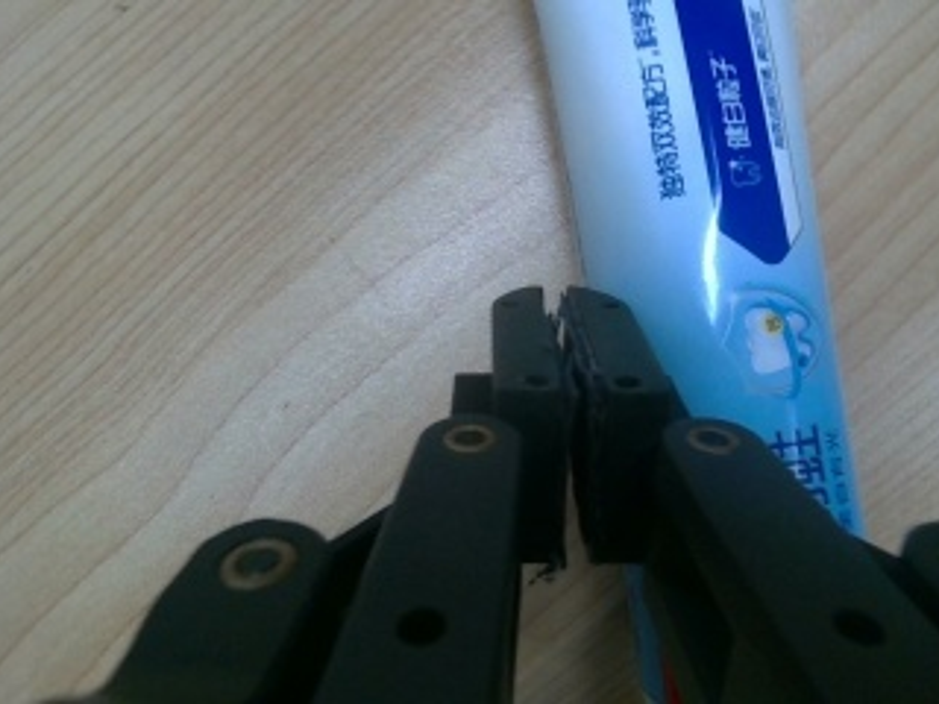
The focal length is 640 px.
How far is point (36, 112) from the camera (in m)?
0.13
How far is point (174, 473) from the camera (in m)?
0.13
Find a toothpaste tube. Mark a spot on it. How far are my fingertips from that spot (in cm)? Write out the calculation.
Where the fingertips would meet: pixel (570, 363), depth ≈ 11.2 cm
Toothpaste tube: pixel (676, 71), depth ≈ 9.6 cm
Forward = object depth − fingertip depth = 9.6 − 11.2 = -1.6 cm
Right of the fingertips ≈ 1.5 cm
Down from the fingertips ≈ -4.4 cm
Total distance = √(forward² + right² + down²) = √((-1.6)² + 1.5² + (-4.4)²) = 4.9 cm
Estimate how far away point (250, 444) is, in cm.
12.6
